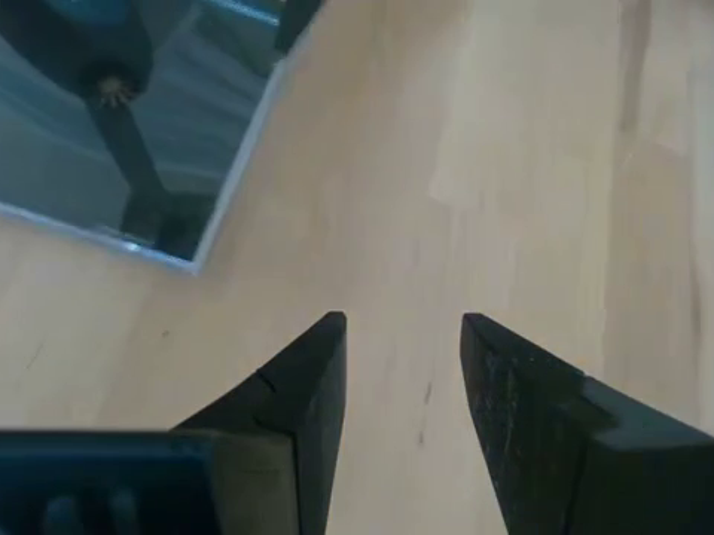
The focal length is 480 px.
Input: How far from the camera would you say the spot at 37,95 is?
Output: 19.4 centimeters
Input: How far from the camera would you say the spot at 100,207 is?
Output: 18.4 centimeters
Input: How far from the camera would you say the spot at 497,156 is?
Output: 23.7 centimeters
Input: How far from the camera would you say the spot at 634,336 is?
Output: 21.7 centimeters
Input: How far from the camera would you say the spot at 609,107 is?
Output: 26.7 centimeters
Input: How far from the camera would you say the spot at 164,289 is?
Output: 18.0 centimeters
